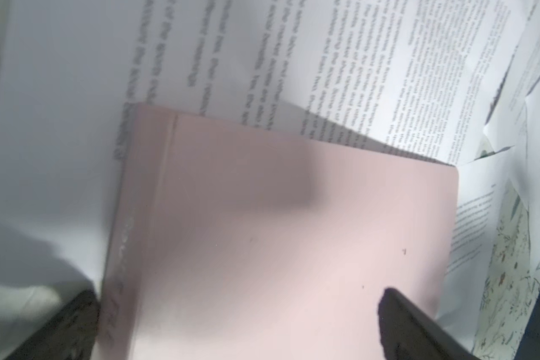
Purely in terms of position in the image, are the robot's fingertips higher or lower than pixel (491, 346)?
The robot's fingertips are higher in the image.
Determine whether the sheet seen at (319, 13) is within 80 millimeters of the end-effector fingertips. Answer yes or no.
no
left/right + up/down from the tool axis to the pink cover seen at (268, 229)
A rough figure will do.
You point straight at the pink cover after moving 12 millimeters right and 18 millimeters up.
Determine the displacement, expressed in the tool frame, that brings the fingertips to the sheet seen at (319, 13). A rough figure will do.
Measured from the fingertips in the tool frame, the sheet seen at (319, 13) lies 37 millimeters right, 79 millimeters up and 71 millimeters forward.
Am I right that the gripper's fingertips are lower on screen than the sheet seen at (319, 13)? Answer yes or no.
Yes.
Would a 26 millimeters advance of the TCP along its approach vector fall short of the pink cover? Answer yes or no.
no
